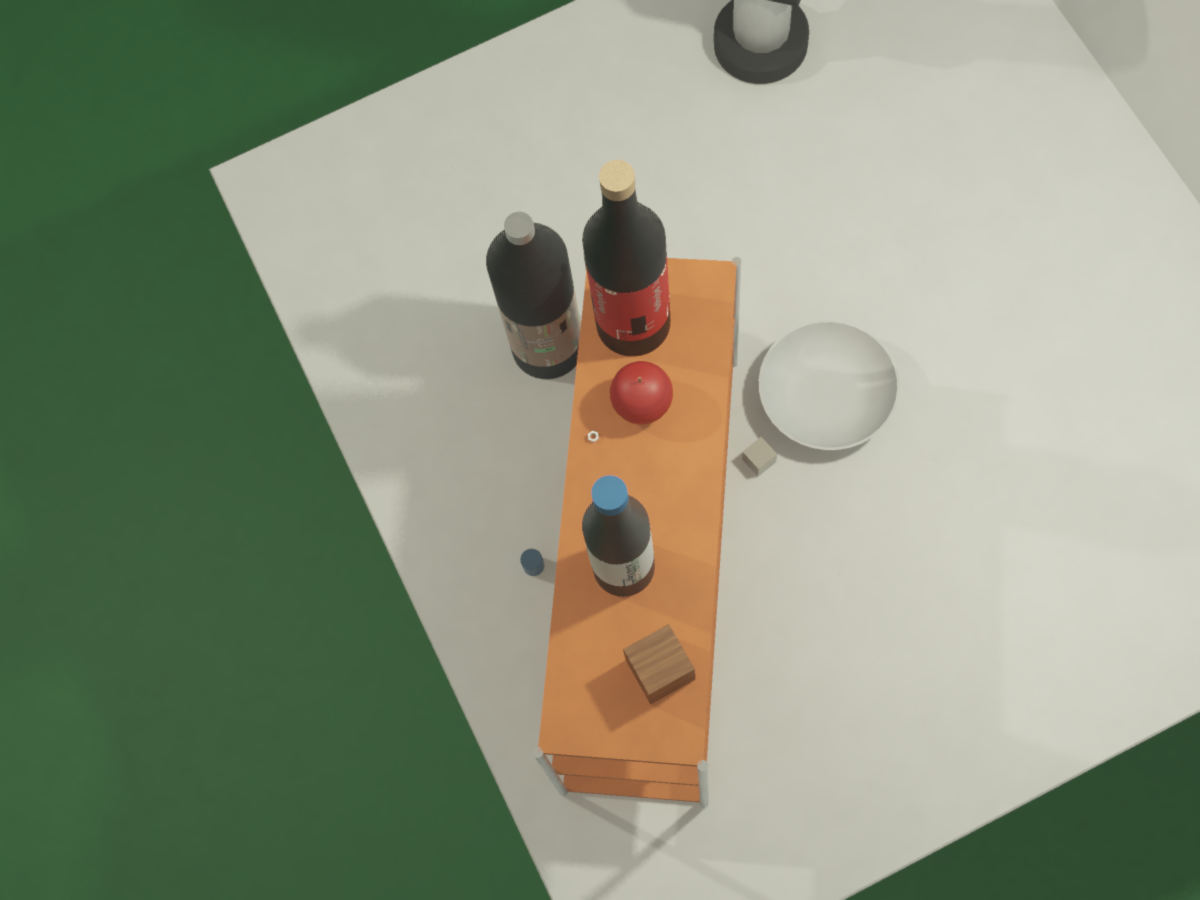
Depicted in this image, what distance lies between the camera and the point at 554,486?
1.86 metres

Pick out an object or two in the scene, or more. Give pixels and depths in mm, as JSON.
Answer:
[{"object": "bottle", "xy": [535, 296], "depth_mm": 1689}, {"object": "cylinder", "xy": [532, 562], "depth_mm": 1801}]

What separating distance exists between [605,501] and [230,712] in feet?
4.44

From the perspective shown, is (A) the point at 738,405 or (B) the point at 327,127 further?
(B) the point at 327,127

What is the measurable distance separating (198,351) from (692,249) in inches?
42.97

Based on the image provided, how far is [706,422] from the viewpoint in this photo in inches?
62.36

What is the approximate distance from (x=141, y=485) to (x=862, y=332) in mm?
1320

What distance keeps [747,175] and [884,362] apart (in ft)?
1.01

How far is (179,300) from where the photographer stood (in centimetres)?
273.4

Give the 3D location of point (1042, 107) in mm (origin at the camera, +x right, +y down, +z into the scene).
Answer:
(548, -424, 1984)

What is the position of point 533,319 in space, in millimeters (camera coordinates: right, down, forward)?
(-72, -142, 1742)

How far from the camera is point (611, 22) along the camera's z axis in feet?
6.78

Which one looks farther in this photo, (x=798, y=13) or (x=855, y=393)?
(x=798, y=13)

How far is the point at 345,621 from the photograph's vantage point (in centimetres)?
252.5

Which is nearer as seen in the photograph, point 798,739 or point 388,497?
point 798,739

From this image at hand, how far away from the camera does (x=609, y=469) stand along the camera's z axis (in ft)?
5.17

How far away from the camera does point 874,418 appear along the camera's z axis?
1843 millimetres

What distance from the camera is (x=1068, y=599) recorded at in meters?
1.78
